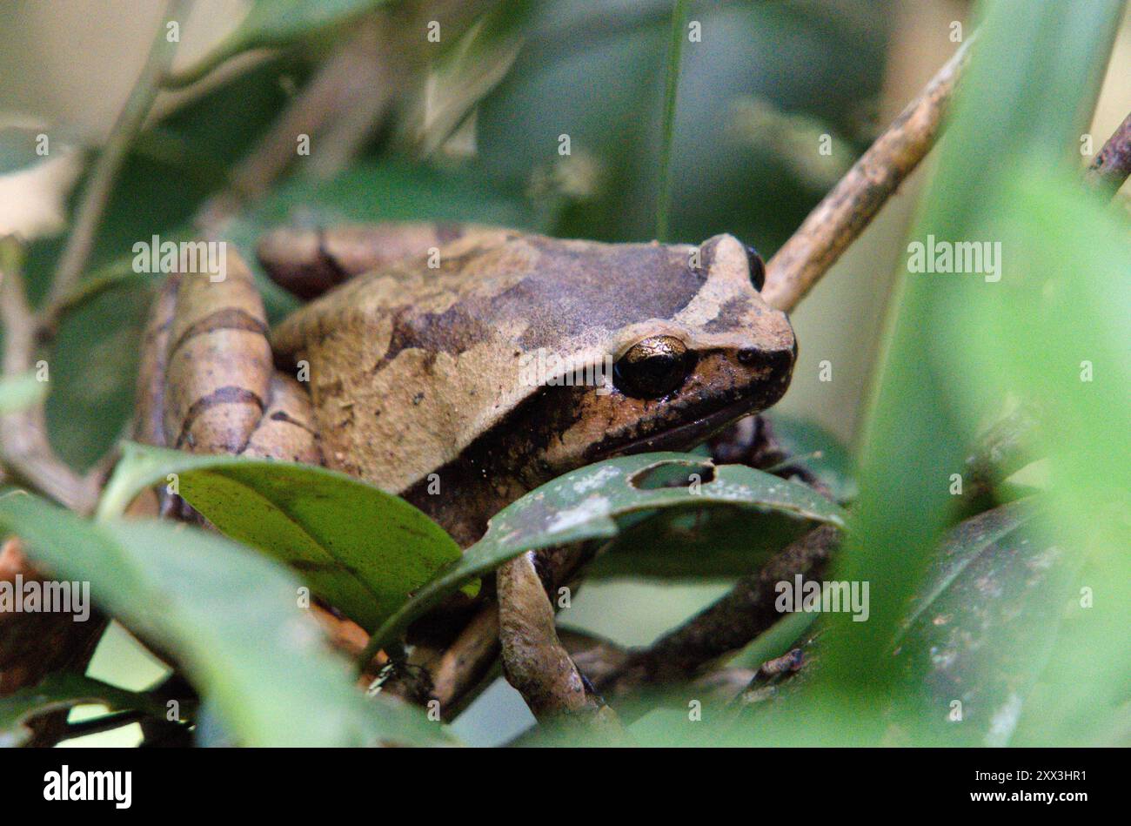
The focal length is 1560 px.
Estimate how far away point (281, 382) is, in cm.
14.8
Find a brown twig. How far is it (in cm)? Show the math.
Position in the image: (862, 191)
Edges: (769, 302), (975, 33)
Size in the image = sqrt((975 - 769)^2 + (302 - 33)^2) = 339 px
True size: about 2.9 cm
Distance from the camera = focal length * true size / size in the image = 1560 * 2.9 / 339 = 13.3 cm
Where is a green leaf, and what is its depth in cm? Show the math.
Position in the image: (604, 510)
Edges: (373, 636), (811, 490)
Size in the image = sqrt((811 - 373)^2 + (636 - 490)^2) = 462 px
True size: about 3.1 cm
Distance from the camera = focal length * true size / size in the image = 1560 * 3.1 / 462 = 10.5 cm
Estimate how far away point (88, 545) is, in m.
0.088
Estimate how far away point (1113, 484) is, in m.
0.086
